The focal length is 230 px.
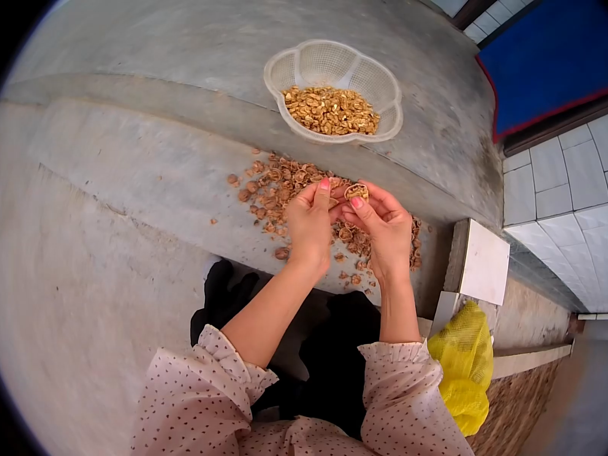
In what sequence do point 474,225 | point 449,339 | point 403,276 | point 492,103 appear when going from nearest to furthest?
point 403,276 < point 449,339 < point 474,225 < point 492,103

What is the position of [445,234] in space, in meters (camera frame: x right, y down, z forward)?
(0.474, 0.021, 0.684)

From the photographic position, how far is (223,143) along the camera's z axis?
1.915ft

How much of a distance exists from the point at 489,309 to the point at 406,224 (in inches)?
22.04

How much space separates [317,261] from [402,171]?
1.112 ft

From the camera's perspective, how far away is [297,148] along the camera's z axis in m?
0.55

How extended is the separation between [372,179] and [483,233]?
381mm

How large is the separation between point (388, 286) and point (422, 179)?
0.32 metres

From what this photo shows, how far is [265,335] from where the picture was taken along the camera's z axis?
0.24 meters

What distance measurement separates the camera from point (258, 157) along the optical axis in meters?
0.60

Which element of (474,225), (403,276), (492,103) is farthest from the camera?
(492,103)

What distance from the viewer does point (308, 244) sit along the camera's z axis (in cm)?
26.3

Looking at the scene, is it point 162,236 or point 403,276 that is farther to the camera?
point 162,236

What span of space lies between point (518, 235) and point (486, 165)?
0.26 metres

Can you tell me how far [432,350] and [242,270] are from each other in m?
0.55

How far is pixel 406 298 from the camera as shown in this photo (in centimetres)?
26.9

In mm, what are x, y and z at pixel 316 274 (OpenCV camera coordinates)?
(14, 54, 269)

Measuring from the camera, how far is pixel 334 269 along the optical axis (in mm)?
620

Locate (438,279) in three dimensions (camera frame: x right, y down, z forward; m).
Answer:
(0.441, 0.171, 0.668)

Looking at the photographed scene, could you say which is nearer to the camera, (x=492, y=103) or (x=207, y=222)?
(x=207, y=222)

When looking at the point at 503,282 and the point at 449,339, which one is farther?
the point at 503,282

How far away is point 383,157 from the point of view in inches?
18.19

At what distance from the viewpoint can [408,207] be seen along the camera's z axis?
25.71 inches
